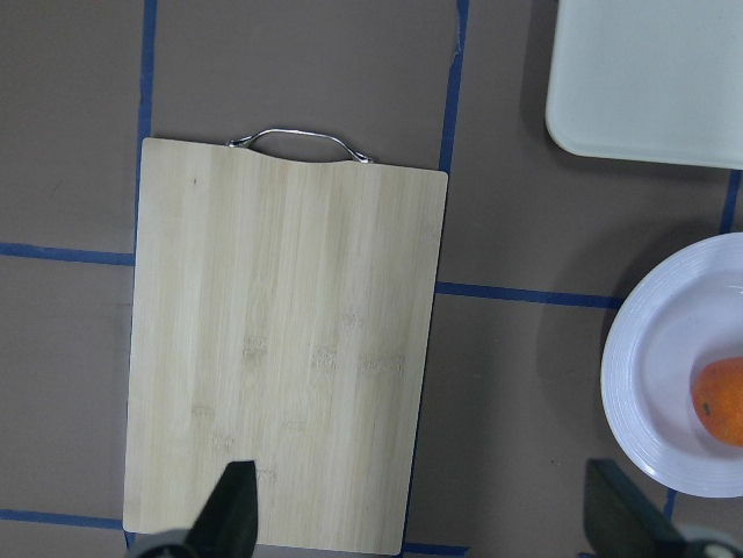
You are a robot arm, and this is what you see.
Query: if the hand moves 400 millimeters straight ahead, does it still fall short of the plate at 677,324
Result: No.
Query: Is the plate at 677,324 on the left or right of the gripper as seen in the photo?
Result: Going by the photo, right.
